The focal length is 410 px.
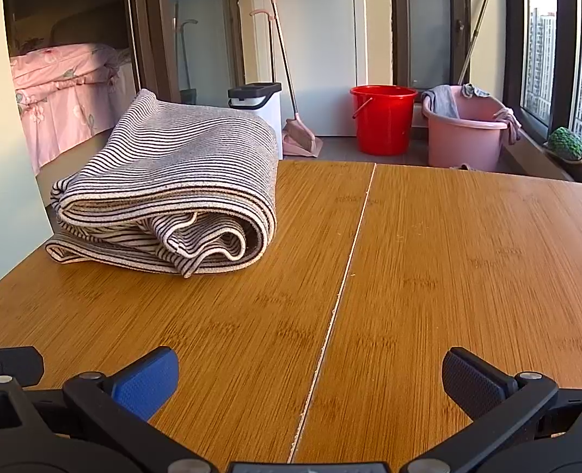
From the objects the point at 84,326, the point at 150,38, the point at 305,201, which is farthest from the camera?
the point at 150,38

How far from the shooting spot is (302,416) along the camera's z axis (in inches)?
6.26

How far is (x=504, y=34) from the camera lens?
1.79 metres

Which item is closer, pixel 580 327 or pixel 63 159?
pixel 580 327

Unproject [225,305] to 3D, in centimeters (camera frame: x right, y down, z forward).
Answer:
(-3.8, 3.9, 22.9)

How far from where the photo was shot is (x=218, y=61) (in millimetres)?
2134

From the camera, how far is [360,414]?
0.16 meters

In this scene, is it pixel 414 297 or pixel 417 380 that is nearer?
pixel 417 380

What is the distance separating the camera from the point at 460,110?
1844mm

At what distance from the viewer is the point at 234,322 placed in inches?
8.54

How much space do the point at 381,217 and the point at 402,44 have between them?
6.728 feet

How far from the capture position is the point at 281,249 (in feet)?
0.92

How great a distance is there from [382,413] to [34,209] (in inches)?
35.21

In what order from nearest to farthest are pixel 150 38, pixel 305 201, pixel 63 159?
pixel 305 201, pixel 150 38, pixel 63 159

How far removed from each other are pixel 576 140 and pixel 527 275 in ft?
4.33

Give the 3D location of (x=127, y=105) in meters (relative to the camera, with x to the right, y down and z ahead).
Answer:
(-0.912, -0.729, 2.059)

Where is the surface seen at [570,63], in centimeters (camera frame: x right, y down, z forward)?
(107.8, -69.5, 120.9)

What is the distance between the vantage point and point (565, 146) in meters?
1.18

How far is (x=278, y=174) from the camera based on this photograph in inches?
16.05

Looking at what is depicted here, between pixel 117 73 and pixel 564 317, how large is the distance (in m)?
2.19

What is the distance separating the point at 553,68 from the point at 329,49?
117.9cm

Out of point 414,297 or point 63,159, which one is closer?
point 414,297

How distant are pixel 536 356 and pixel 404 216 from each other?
16.3 centimetres
